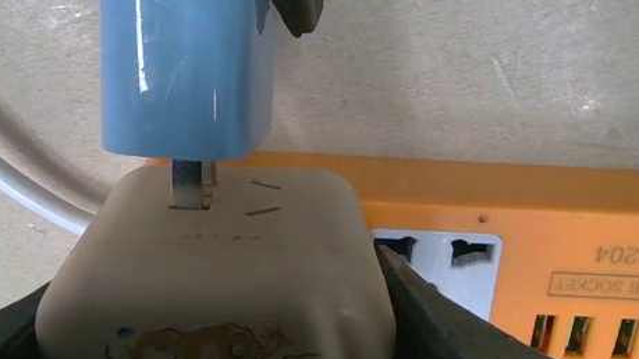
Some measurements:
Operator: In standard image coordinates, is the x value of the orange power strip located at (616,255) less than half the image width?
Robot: No.
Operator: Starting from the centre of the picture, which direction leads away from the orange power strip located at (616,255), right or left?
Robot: Left.
